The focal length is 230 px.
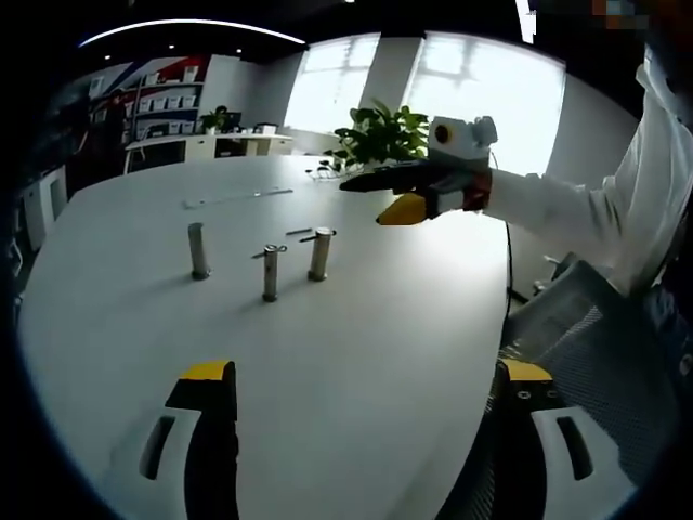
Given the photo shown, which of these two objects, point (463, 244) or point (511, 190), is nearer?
point (511, 190)

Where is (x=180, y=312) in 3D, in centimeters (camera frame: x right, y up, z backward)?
(-18.5, -4.9, -17.8)

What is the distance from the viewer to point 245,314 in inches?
8.23

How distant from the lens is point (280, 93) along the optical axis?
11.069ft

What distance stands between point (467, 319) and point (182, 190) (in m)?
0.68

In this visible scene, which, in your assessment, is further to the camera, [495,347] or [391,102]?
[391,102]

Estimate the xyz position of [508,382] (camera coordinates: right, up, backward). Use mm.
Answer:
(64, -51, -75)

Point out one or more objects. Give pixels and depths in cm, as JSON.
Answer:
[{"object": "loose cotter pin", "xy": [300, 230], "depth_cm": 39.3}, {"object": "white power strip", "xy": [239, 196], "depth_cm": 47.0}]

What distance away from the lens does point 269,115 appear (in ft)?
12.12

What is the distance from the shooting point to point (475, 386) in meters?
0.20

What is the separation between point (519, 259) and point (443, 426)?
7.922ft

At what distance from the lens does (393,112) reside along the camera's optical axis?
7.512 ft

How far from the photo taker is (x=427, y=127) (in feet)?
2.45

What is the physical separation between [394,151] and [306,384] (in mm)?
795

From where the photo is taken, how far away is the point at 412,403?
0.565 feet

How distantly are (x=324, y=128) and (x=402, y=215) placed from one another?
3598 mm

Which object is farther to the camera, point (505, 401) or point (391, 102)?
point (391, 102)

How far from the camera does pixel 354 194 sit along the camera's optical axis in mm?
696
